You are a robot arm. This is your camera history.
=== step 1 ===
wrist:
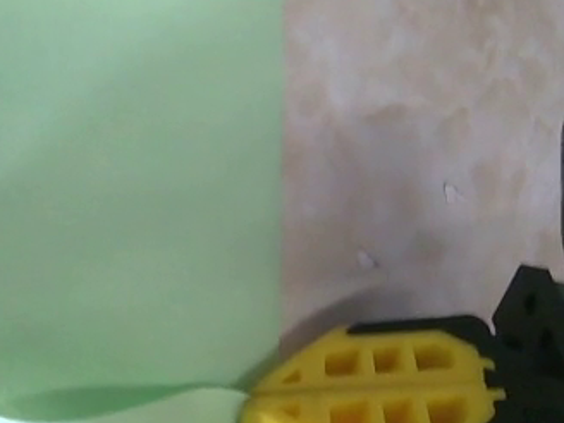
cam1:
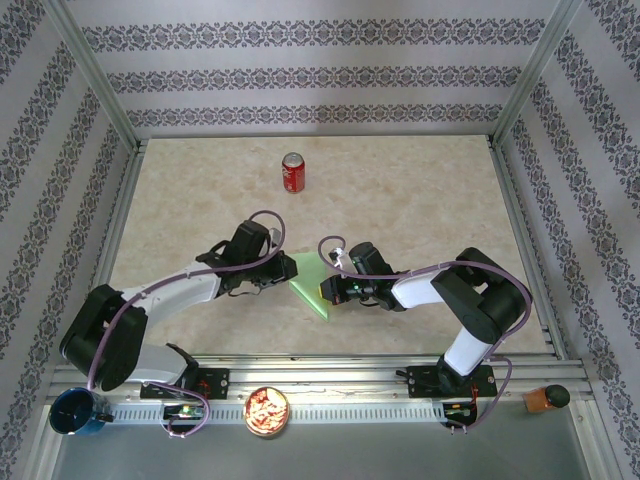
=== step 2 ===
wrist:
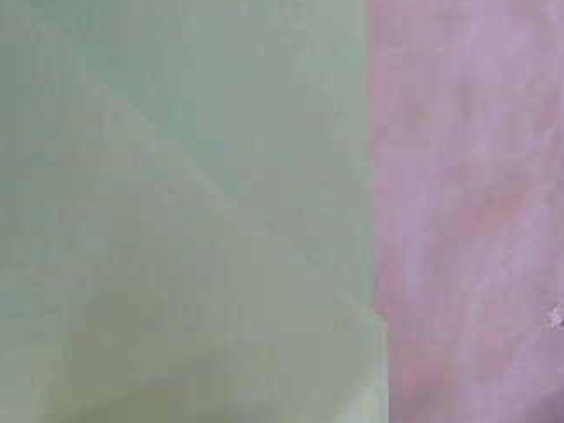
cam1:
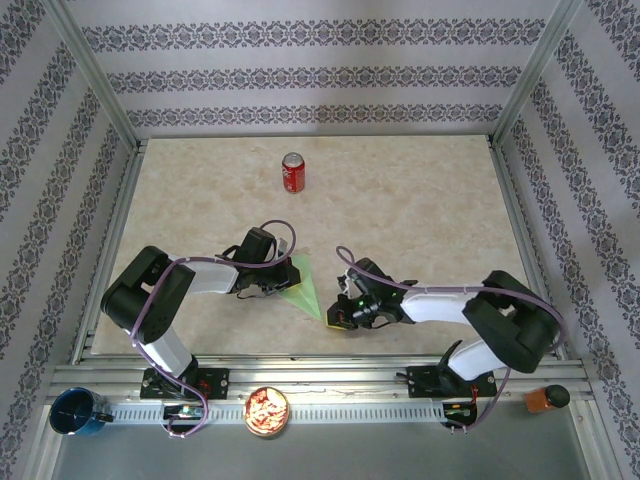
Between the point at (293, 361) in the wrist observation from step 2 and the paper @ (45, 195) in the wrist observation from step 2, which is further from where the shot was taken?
point at (293, 361) in the wrist observation from step 2
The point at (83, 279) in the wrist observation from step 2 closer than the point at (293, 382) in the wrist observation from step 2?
Yes
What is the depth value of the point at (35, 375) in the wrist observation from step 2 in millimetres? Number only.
64
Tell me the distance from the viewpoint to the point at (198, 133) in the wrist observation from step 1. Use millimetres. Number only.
171
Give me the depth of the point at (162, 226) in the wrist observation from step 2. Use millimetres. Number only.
72
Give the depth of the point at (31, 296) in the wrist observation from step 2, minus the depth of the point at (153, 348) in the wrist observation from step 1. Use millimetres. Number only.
-103
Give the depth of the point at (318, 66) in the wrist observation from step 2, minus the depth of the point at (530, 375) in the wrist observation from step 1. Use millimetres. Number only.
-85
